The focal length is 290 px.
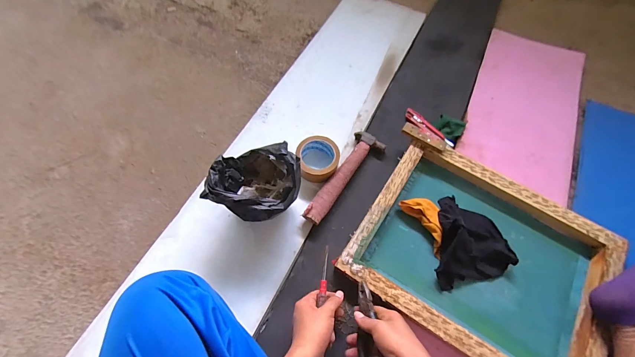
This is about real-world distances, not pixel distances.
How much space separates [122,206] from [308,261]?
43.8cm

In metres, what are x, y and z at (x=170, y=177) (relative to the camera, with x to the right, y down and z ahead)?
(-0.348, -0.002, 0.686)

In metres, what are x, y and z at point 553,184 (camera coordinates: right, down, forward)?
(0.543, 0.015, 0.668)

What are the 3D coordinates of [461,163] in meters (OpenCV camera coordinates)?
(0.325, -0.034, 0.658)

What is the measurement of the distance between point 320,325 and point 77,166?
0.662 meters

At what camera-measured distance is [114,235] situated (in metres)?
0.623

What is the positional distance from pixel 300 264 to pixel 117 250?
1.266ft

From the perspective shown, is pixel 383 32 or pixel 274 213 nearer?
pixel 274 213

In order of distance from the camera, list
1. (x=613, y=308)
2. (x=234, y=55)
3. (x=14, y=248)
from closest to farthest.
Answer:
(x=613, y=308) < (x=14, y=248) < (x=234, y=55)

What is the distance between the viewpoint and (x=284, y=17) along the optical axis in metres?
0.888

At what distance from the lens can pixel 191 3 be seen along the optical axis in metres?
0.899

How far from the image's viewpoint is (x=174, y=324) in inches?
15.72

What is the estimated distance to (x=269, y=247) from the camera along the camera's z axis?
61.3cm

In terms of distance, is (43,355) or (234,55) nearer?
(43,355)

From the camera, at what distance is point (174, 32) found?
855 mm

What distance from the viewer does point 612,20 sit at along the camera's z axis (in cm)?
86.0

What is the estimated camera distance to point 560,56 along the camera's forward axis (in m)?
0.821

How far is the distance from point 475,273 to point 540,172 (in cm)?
31.2

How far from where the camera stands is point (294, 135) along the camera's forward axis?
2.359ft

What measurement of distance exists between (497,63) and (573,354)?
27.61 inches

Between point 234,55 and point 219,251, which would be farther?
point 234,55

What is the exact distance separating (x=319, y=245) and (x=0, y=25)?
1.108 m

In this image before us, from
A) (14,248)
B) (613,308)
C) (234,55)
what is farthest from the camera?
(234,55)
